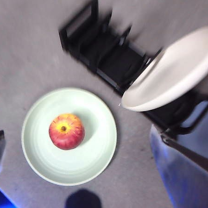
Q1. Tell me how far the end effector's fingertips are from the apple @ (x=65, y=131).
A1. Around 10.4 in

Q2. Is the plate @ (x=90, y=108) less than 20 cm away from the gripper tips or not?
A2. No

